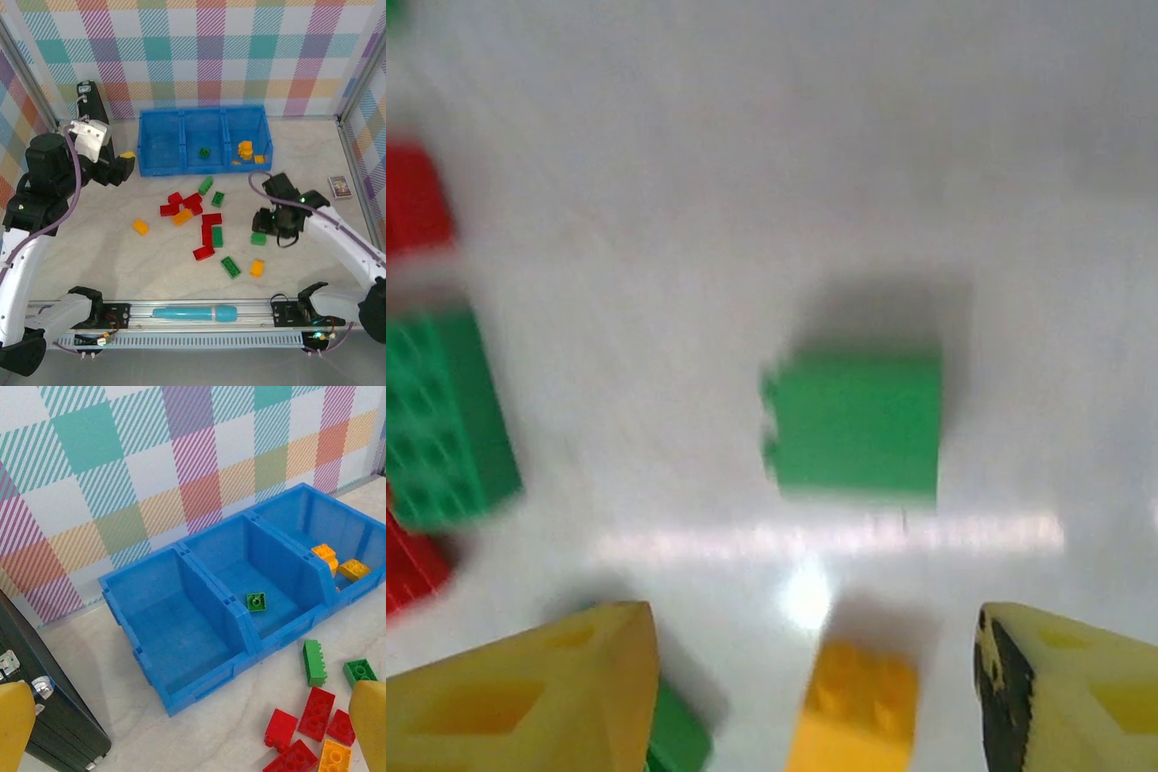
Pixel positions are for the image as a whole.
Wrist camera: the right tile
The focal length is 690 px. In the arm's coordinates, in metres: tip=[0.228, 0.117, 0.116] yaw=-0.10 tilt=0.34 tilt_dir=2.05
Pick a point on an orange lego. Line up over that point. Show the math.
Orange lego: pixel (851, 727)
Spot straight below the gripper: (870, 474)
Error right in the image ≈ -0.005 m
Error up in the image ≈ -0.072 m
Image right, in the arm's axes = (cos(yaw), sin(yaw)) = (cos(-0.10), sin(-0.10)) = (0.995, -0.100)
Image up, in the arm's axes = (-sin(yaw), cos(yaw)) = (0.100, 0.995)
Move = error right × image right + error up × image up = -0.005 × (0.995, -0.100) + (-0.072) × (0.100, 0.995) = (-0.012, -0.071) m
Goal = tip + move = (0.228, 0.117) + (-0.012, -0.071) = (0.216, 0.046) m
Distance to move = √((-0.012)² + (-0.071)²) = 0.072 m
Lined up already (within 0.02 m)? 0.072 ≥ 0.02, so no
